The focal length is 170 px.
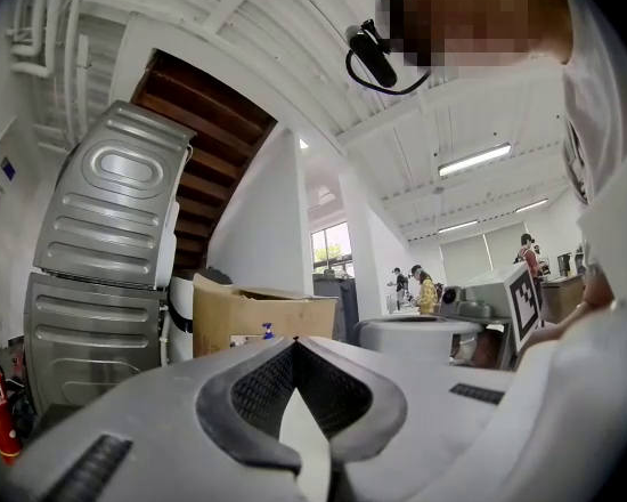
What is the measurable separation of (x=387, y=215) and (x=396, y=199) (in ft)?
1.457

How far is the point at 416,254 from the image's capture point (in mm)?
5230

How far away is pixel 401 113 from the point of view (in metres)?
1.456

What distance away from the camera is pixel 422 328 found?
118 millimetres

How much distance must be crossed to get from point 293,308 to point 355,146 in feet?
6.910

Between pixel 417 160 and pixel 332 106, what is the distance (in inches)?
65.58

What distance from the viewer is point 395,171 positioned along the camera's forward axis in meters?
2.618

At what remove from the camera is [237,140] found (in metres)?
1.468

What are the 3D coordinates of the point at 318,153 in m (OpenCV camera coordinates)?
(0.078, -1.132, 1.843)

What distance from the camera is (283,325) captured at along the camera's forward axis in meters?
0.603

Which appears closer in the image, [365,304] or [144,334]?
[144,334]

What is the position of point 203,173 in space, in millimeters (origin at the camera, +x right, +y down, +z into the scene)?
(-1149, -826, 1508)

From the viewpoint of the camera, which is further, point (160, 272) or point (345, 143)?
point (345, 143)

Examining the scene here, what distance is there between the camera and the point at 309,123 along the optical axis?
143.5 centimetres

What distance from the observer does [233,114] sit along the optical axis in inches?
47.62

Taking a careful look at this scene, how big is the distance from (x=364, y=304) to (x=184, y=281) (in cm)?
163.4

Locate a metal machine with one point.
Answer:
[99,277]
